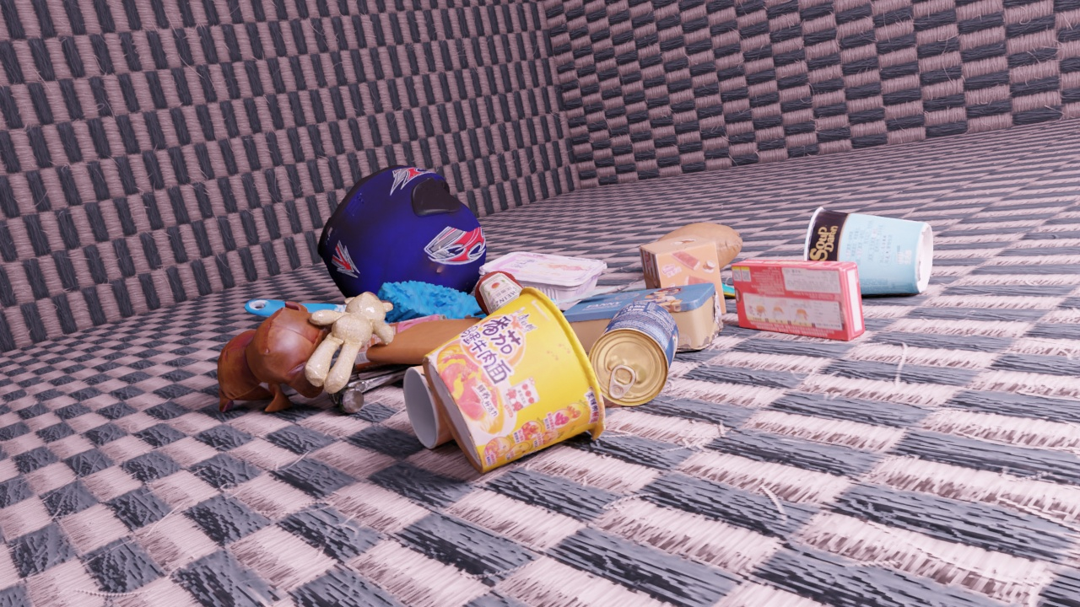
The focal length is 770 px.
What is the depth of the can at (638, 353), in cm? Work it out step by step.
Edges: (634, 301), (634, 406)
True size ≈ 10.3 cm
Apparent size = 406 − 301 = 105 px
Distance = focal length × true size / apparent size = 770 × 10.3 / 105 = 75.5 cm
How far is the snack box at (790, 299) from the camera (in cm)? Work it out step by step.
Edges: (736, 298), (862, 303)
True size ≈ 13.4 cm
Apparent size = √((862 − 736)² + (303 − 298)²) = 126 px
Distance = focal length × true size / apparent size = 770 × 13.4 / 126 = 81.9 cm
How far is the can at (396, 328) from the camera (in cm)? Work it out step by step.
Edges: (356, 367), (438, 314)
True size ≈ 13.5 cm
Apparent size = √((438 − 356)² + (367 − 314)²) = 98 px
Distance = focal length × true size / apparent size = 770 × 13.5 / 98 = 106.1 cm
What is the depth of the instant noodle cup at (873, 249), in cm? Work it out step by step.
Edges: (803, 247), (932, 265)
True size ≈ 14.9 cm
Apparent size = √((932 − 803)² + (265 − 247)²) = 130 px
Distance = focal length × true size / apparent size = 770 × 14.9 / 130 = 88.3 cm
